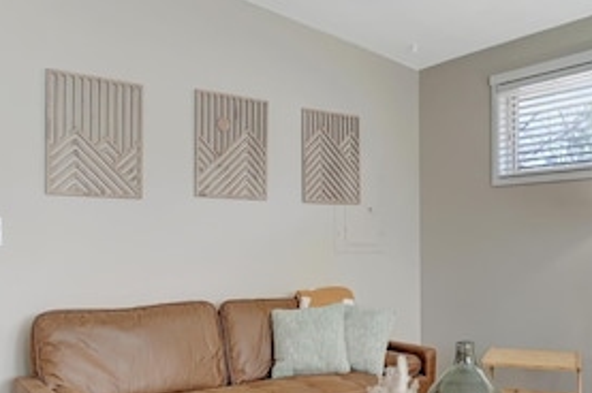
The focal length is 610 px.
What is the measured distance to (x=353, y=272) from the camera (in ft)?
13.6

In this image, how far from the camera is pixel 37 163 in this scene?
3170mm

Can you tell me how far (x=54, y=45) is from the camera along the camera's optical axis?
10.7 feet

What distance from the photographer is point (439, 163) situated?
435 cm

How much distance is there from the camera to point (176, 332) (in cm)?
321

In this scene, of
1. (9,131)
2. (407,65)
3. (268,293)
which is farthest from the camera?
(407,65)

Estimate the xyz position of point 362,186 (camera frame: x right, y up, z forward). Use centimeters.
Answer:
(48, 6, 425)

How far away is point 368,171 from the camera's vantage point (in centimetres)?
429

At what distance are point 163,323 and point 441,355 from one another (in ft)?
6.71

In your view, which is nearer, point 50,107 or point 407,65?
point 50,107

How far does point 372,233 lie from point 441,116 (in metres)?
0.99

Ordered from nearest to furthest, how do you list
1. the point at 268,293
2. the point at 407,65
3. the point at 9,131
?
the point at 9,131 → the point at 268,293 → the point at 407,65

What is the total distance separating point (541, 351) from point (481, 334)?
666 millimetres

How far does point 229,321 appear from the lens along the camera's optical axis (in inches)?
135

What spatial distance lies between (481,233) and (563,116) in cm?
92

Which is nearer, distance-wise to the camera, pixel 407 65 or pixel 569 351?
pixel 569 351

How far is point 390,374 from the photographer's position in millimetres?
1863

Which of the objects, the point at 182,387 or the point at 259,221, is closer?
the point at 182,387

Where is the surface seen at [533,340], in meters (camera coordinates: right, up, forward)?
(1.45, -0.88, 3.50)

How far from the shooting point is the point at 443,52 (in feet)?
13.8

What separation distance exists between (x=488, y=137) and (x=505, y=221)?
22.9 inches

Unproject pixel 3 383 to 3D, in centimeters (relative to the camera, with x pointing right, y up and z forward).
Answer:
(-133, -88, 301)

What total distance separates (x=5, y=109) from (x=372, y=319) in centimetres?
210
